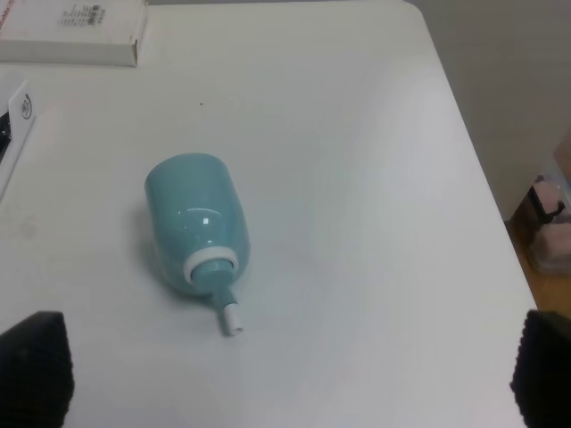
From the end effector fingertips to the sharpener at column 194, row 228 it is twenty-three centimetres.
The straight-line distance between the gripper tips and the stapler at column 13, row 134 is forty-three centimetres.
